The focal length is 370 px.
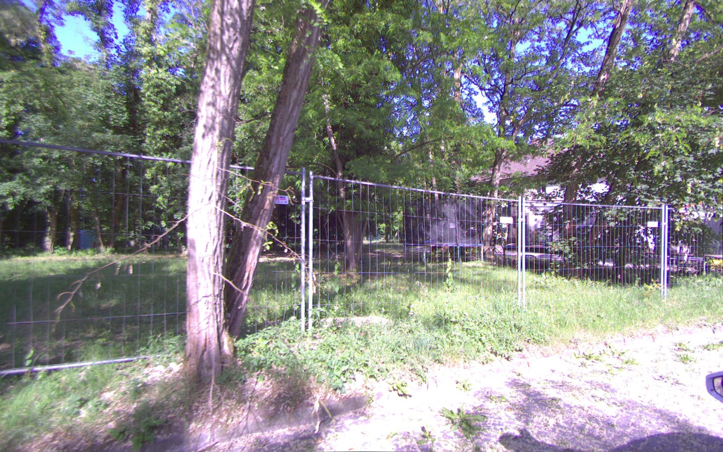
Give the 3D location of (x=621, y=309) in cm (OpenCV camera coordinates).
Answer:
(417, 125, 601)

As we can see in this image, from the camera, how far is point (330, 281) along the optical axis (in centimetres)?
878

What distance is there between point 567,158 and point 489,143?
9.78ft

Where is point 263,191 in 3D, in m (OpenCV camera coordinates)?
(-0.91, -0.33, 3.36)

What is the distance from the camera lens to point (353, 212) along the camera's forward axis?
1074cm

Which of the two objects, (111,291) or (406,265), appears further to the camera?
(406,265)

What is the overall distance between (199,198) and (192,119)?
0.53 metres

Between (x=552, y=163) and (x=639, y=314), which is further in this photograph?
(x=552, y=163)

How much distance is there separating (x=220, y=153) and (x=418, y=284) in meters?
6.90

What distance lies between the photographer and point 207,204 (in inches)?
107

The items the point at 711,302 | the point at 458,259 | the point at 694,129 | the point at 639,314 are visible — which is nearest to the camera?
the point at 639,314

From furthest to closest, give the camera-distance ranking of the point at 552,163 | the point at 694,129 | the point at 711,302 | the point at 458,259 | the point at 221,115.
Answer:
the point at 458,259, the point at 552,163, the point at 694,129, the point at 711,302, the point at 221,115

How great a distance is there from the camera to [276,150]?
3.55m

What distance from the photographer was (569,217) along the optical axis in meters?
10.3

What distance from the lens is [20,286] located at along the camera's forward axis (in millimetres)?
7349

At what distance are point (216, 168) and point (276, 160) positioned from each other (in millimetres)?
856

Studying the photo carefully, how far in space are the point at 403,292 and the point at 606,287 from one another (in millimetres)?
4121

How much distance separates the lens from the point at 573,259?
1045 cm

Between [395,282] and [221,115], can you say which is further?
[395,282]

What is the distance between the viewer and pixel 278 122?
3.49 m

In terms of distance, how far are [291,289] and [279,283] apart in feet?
3.23

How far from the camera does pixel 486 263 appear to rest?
46.2ft

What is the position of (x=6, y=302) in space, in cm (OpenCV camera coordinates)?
(-584, 116, 606)
